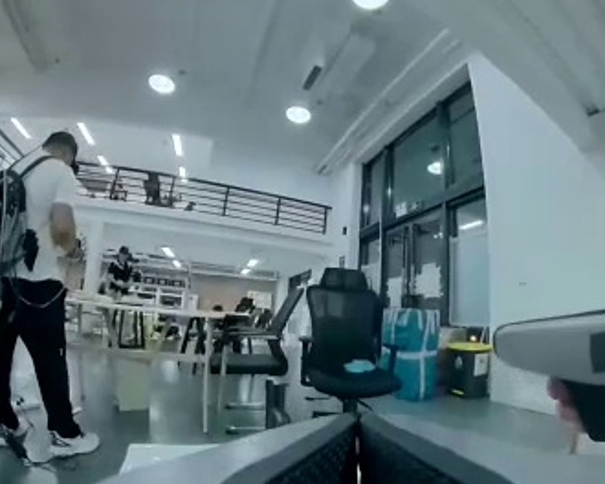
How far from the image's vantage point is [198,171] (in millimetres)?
6526

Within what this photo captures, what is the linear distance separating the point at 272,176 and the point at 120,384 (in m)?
5.84

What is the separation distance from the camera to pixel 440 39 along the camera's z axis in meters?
3.25

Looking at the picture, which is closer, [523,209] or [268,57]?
[523,209]

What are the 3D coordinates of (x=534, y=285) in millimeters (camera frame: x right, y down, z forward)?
(2129, 353, 1991)

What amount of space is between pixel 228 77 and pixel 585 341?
6591mm

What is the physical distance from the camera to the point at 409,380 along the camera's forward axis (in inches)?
86.50

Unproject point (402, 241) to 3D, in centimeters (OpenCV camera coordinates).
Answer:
(169.5, -3.8, 451.9)

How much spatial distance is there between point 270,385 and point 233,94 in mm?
6563

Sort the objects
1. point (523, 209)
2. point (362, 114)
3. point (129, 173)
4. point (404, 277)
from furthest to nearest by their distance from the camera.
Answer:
point (129, 173), point (362, 114), point (404, 277), point (523, 209)

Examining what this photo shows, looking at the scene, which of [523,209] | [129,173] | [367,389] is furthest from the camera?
[129,173]

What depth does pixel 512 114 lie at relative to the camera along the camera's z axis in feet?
8.12

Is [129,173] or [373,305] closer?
[373,305]

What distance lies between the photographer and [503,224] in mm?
2448

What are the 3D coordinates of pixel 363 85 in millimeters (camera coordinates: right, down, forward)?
(1121, -3146, 5113)

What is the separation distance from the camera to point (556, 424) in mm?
1219

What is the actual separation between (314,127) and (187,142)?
308.8cm

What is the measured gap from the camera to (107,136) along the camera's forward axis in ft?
19.91

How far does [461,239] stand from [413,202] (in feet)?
4.31

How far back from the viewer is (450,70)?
11.697ft

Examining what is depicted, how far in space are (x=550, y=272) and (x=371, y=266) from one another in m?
3.55

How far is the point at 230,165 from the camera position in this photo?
6.70 metres
